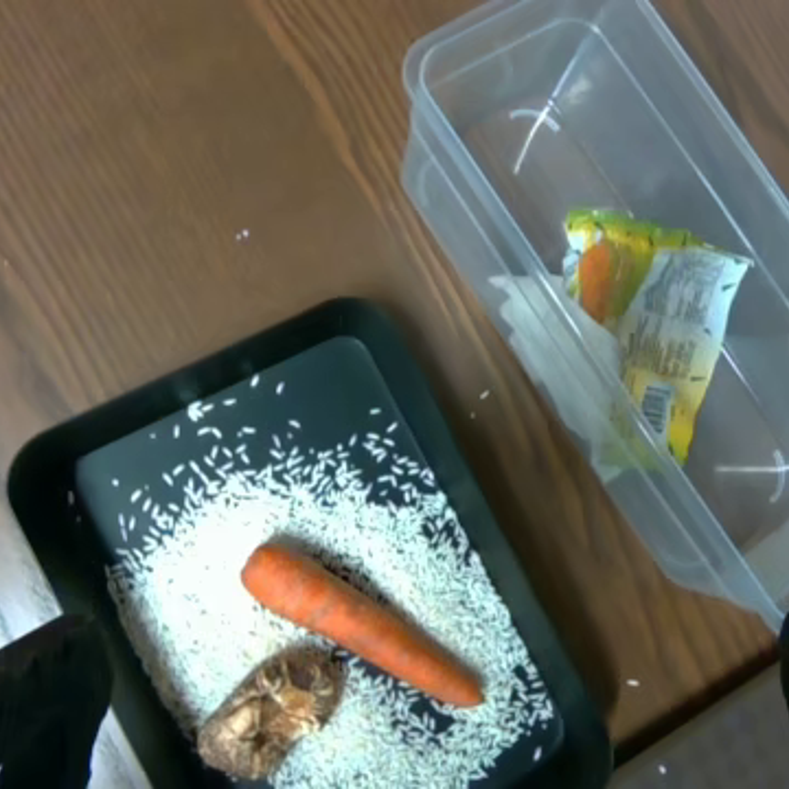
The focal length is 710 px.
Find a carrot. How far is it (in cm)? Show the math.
Location: (290, 581)
Edges: (247, 561), (478, 687)
Size in the image = √((478 − 247)² + (687 − 561)²) = 263 px
Physical size ≈ 13.2 cm
Distance from the camera = focal length × physical size / size in the image = 710 × 13.2 / 263 = 35.6 cm
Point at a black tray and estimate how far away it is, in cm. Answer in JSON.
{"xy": [108, 435], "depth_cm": 34.4}
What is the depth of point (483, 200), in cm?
31.0
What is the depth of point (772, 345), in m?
0.40
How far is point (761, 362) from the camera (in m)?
0.41
